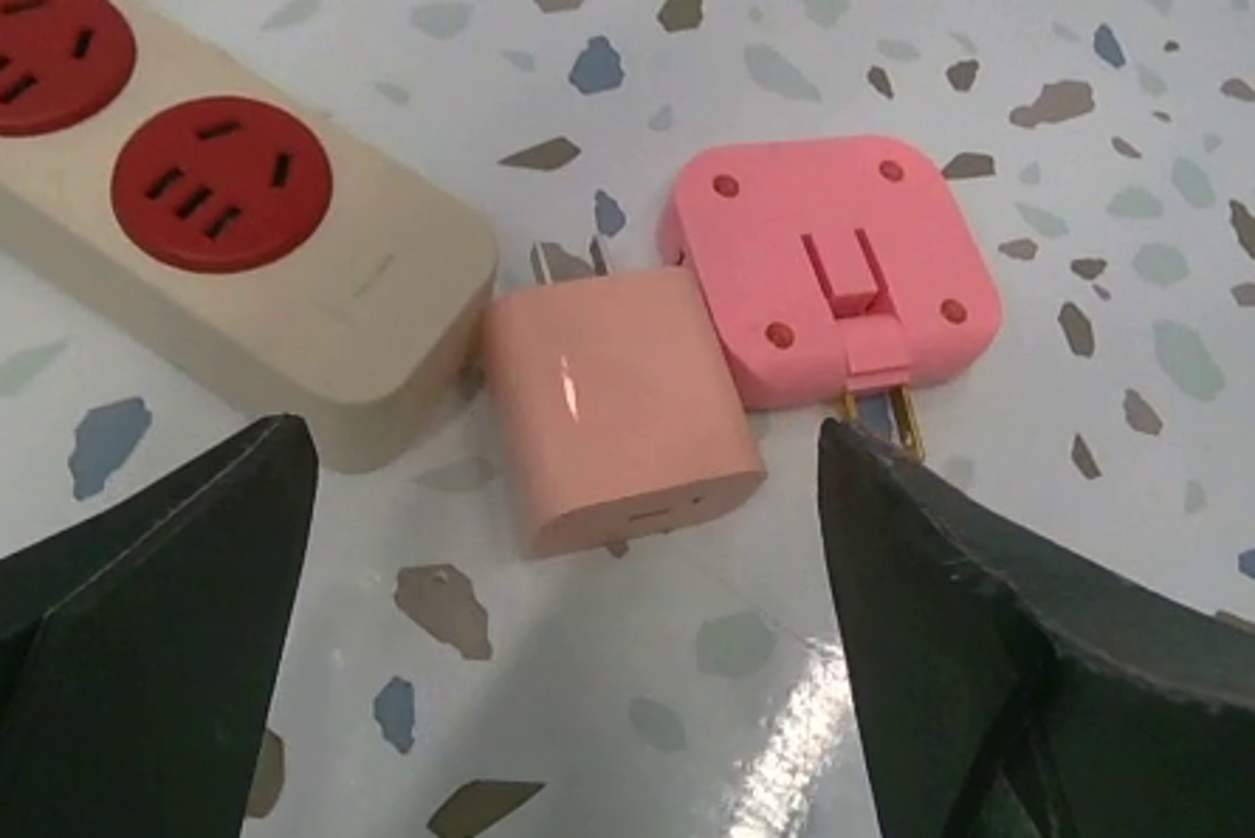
Turn this photo 90° to the right: does the beige power strip end up below or above the plug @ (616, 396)?
above
After rotating the image a quarter turn to the right, would the plug sit below or above the beige power strip?
below
